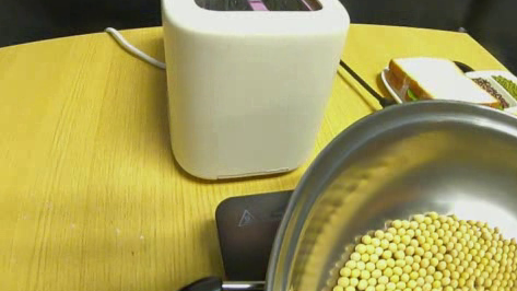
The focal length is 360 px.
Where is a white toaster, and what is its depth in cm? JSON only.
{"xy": [254, 16], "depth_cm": 19.2}
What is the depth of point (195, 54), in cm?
20.0
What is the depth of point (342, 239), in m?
0.192
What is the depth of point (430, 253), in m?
0.193
